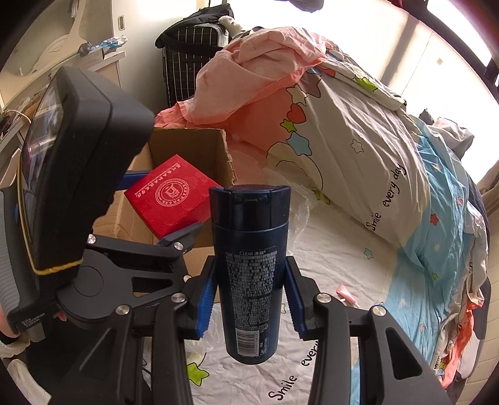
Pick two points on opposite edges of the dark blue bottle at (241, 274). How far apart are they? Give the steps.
Actual span ≈ 3.6 cm
Opposite edges: (216, 274), (283, 274)
Apparent span = 283 - 216 = 67 px
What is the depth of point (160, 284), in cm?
9.7
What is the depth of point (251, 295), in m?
0.093
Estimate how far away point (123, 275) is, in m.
0.081
